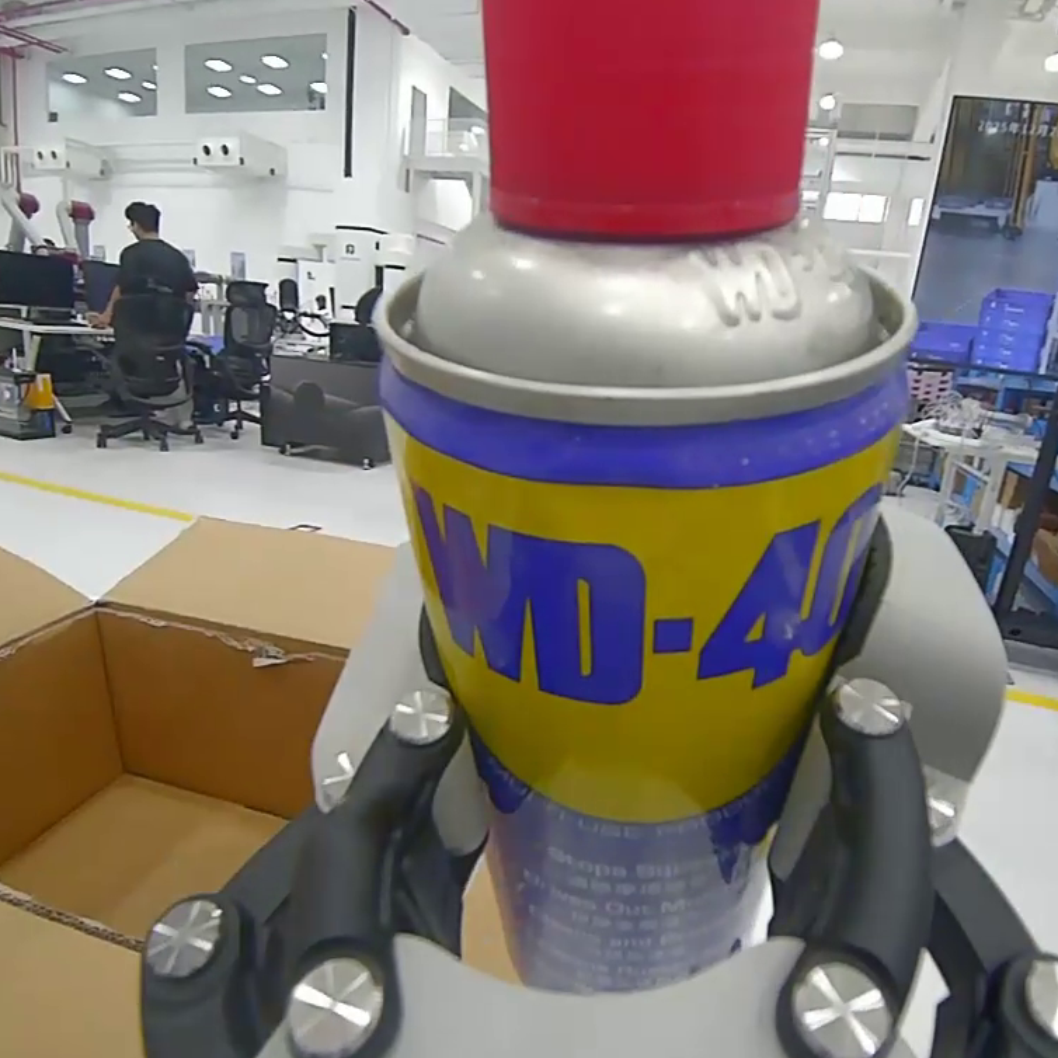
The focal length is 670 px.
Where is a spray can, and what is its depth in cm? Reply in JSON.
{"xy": [644, 383], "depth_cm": 6.3}
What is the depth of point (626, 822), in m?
0.090
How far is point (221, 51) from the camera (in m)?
5.215
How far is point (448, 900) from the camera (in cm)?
8.5
